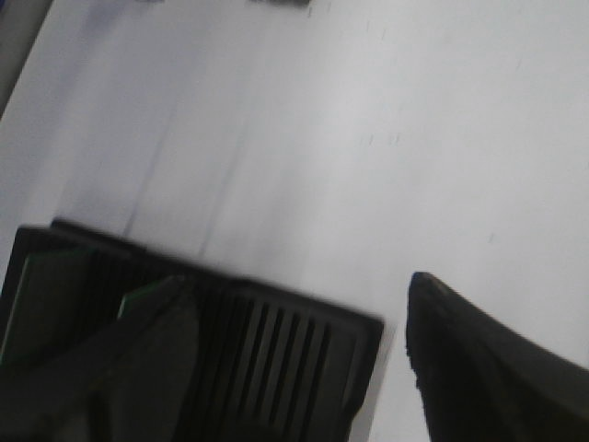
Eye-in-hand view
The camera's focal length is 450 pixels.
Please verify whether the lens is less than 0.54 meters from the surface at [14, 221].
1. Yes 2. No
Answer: 1
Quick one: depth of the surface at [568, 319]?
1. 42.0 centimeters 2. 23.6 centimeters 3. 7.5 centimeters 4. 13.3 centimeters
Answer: 2
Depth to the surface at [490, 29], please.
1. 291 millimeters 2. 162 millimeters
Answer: 1
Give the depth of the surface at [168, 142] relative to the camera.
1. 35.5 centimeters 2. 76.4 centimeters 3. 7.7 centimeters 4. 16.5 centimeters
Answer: 1
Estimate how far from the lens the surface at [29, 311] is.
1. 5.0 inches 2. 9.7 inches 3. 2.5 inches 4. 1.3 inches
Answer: 2
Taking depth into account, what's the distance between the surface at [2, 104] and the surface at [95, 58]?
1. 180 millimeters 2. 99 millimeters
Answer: 2
